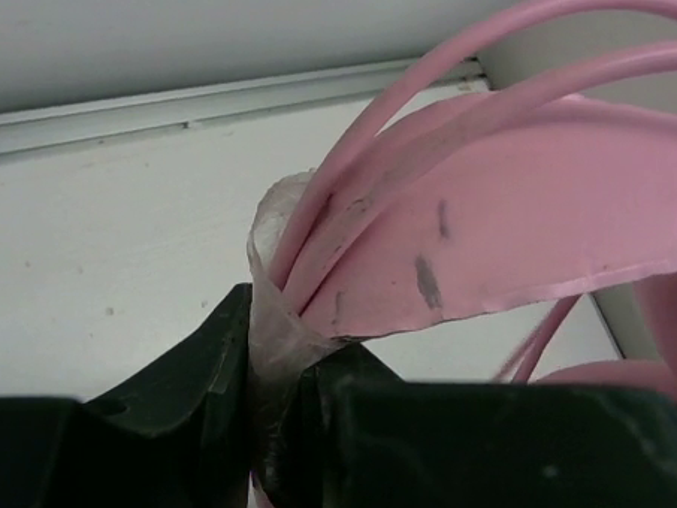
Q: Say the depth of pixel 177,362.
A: Pixel 177,362 sits about 0.09 meters away.
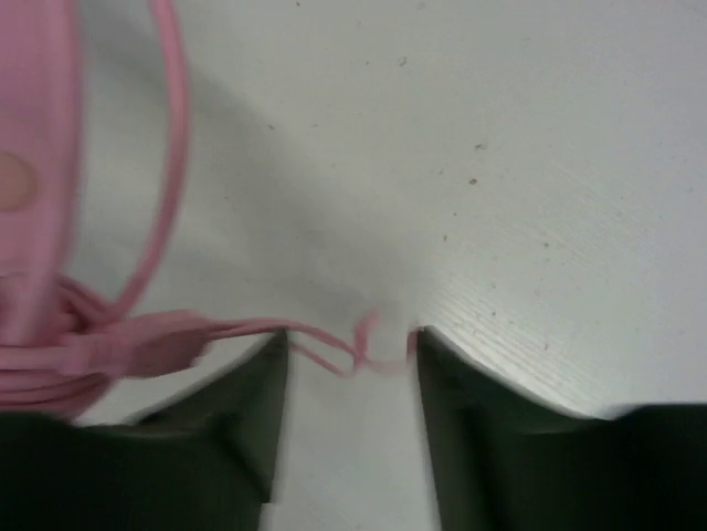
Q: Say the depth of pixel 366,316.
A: Pixel 366,316 sits about 0.32 meters away.
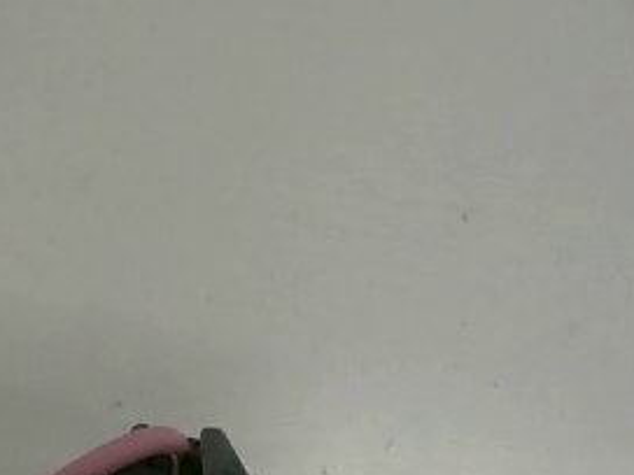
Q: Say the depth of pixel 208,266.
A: Pixel 208,266 sits about 0.37 meters away.
